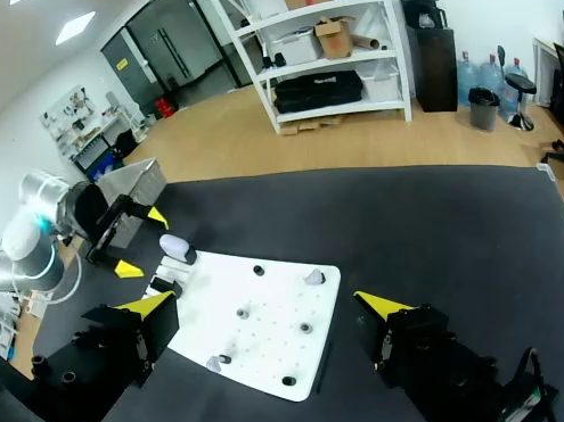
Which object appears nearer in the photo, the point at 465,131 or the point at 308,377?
the point at 308,377

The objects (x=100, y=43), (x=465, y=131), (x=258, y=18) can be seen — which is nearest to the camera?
(x=465, y=131)

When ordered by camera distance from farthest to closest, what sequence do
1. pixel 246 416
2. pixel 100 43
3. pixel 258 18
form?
pixel 100 43 → pixel 258 18 → pixel 246 416

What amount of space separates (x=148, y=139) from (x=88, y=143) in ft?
3.879

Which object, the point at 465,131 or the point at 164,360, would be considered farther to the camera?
the point at 465,131

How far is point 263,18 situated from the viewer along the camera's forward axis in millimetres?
1464

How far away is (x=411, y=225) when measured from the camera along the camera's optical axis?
27.9cm

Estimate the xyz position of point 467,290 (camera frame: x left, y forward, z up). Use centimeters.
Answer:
(-20.6, 19.7, -8.7)

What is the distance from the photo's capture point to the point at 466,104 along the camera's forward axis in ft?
4.902

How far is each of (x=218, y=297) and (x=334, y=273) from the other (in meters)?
0.155

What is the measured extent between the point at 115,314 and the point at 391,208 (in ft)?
1.059

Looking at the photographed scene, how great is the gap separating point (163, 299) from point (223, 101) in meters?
3.852

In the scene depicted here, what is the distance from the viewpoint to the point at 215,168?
205.6 cm

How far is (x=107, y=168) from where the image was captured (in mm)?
3246

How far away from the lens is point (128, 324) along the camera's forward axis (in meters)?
0.060

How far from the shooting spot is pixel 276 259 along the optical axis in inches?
12.60

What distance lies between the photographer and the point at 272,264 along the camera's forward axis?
0.308m

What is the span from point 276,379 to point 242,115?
288.7 centimetres

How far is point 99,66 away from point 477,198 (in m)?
5.498

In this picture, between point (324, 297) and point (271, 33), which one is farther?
point (271, 33)

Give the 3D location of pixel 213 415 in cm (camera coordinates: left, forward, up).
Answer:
(7.6, 19.5, -23.8)

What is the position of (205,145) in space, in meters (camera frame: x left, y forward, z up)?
(0.838, 2.509, 0.734)

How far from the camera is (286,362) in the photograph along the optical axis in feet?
0.715
